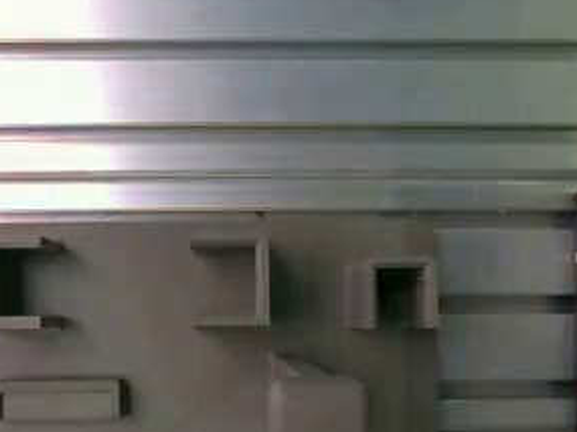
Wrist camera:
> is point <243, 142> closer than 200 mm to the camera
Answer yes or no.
no
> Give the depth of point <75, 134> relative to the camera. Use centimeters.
roughly 37.8 cm
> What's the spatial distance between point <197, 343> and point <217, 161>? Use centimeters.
roughly 8.6 cm
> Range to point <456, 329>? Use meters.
roughly 0.378 m
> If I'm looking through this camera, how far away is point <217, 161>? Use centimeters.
roughly 38.0 cm
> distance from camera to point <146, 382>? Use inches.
roughly 14.1 in
